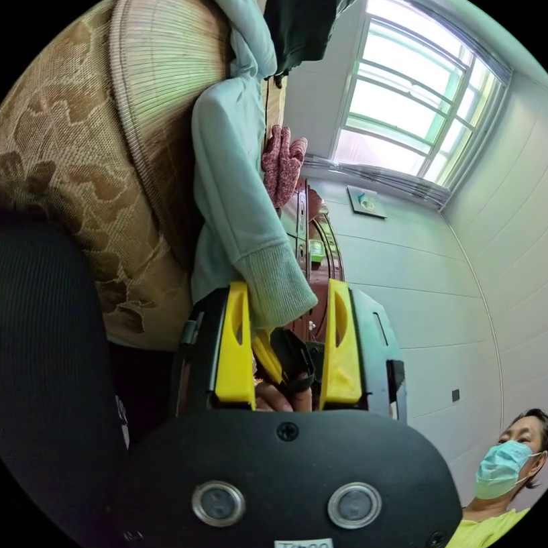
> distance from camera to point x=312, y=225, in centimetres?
about 212.6 centimetres
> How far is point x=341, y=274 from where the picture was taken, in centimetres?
about 175.6 centimetres
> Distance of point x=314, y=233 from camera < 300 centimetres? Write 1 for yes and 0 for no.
1
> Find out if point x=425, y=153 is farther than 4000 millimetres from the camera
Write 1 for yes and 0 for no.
0
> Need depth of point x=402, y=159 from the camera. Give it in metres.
about 2.403 metres
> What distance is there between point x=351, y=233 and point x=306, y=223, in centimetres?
about 72.6 centimetres
